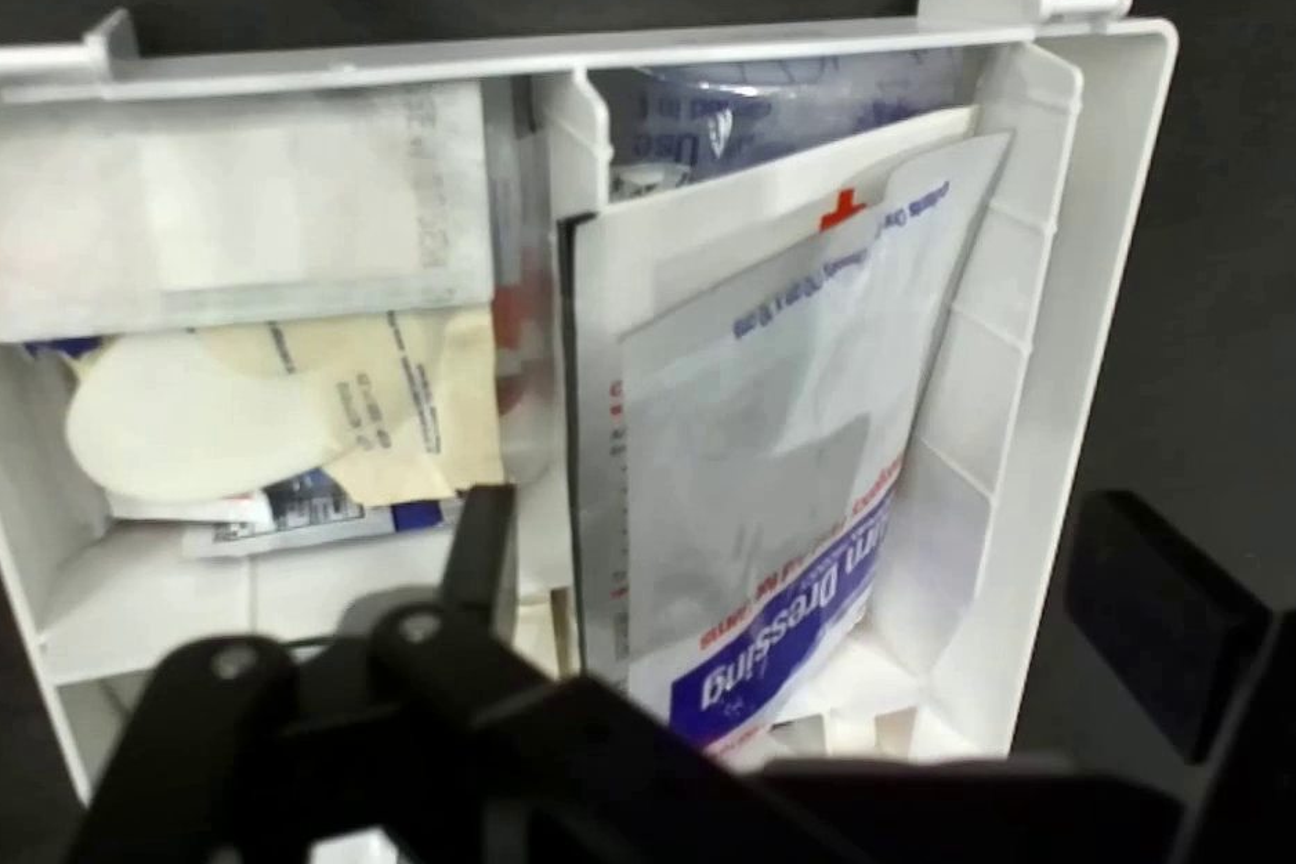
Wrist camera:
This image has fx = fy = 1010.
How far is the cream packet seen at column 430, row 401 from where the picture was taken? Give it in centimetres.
It's roughly 19.4 centimetres from the lens.
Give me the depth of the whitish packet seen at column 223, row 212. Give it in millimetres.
About 167 millimetres.
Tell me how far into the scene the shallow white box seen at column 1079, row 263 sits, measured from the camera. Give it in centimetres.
22.7 centimetres or so.
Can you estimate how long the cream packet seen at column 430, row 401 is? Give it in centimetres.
7.8 centimetres end to end.
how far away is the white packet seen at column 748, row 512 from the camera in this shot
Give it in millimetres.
The depth is 206 millimetres.
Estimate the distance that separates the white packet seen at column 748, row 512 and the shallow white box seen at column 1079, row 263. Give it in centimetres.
I'd say 9.7 centimetres.
